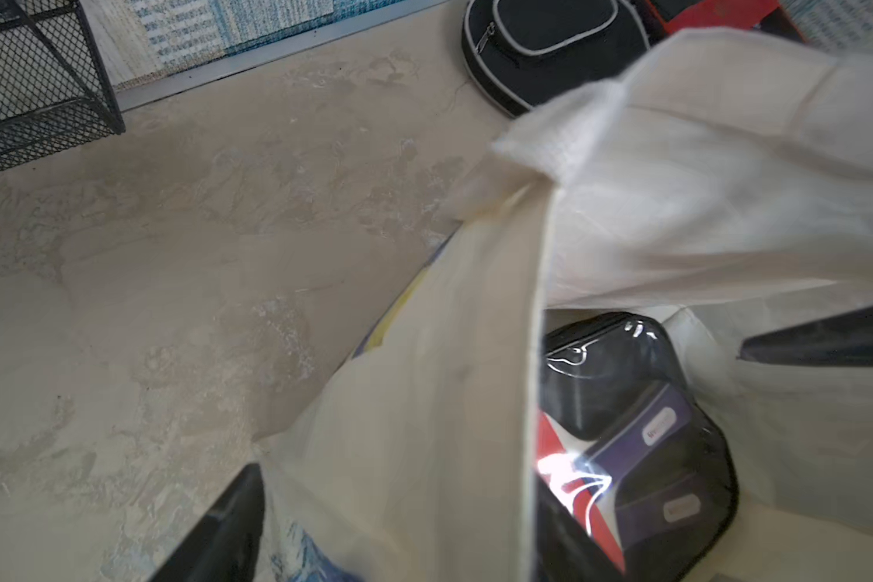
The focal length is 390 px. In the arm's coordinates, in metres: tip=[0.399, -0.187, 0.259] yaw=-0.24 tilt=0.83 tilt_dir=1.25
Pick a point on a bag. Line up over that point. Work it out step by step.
Bag: at (553, 31)
Going straight down, the gripper lands at: (364, 432)
Error right in the image: about 0.190 m
Error up in the image: about 0.358 m
Image right, in the arm's axes = (cos(yaw), sin(yaw)) = (cos(-0.24), sin(-0.24)) = (0.971, -0.238)
Image up, in the arm's axes = (-sin(yaw), cos(yaw)) = (0.238, 0.971)
Move = error right * image right + error up * image up = 0.190 * (0.971, -0.238) + 0.358 * (0.238, 0.971) = (0.270, 0.302) m
Target = tip + move = (0.399, -0.187) + (0.270, 0.302) = (0.669, 0.115) m
Length of the move = sqrt(0.270^2 + 0.302^2) = 0.405 m
Lined up already (within 0.02 m)? 0.405 >= 0.02, so no
